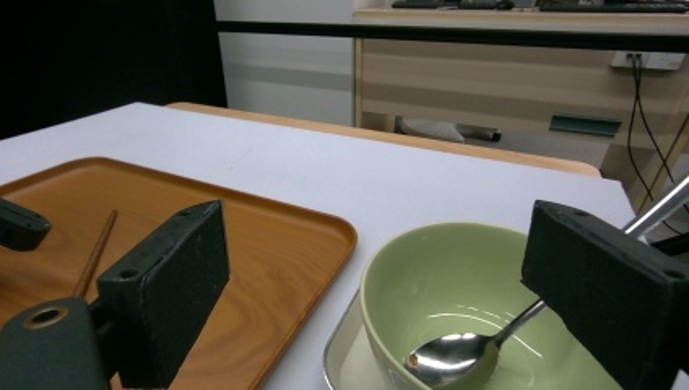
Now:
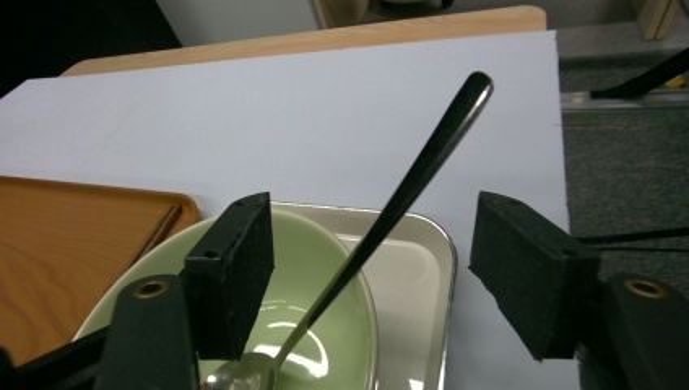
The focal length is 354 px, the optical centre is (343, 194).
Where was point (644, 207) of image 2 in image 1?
hidden
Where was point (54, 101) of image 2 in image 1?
[170, 124]
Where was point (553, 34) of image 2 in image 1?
[619, 183]
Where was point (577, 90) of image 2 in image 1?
hidden
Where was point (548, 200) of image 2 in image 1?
hidden
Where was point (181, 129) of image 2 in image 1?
[310, 172]
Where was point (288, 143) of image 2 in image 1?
[418, 205]
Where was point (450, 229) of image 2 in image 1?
hidden
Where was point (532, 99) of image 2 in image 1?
[618, 221]
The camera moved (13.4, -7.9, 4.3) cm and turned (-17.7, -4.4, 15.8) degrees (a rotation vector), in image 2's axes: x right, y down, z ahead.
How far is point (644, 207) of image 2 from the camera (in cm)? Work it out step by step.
Match in image 1: hidden, so can't triangulate
Estimated depth ≈ 81.0 cm
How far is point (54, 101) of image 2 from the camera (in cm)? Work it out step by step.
Match in image 1: (170, 124)
Lens distortion: small
Corrected for the turn = (170, 124) rotated by (17.7, 4.4, -15.8) degrees = (160, 57)
Disparity in x = 160 - 54 = 106 px
Pixels from centre = 160 - 343 = -183 px
Depth = (focal length * move right - pixels from centre * move ahead) / disparity = (354 * 13.4 - (-183) * 4.3) / 106 = (4743.6 - (-786.9)) / 106 = 5530.5 / 106 = 52.2 cm
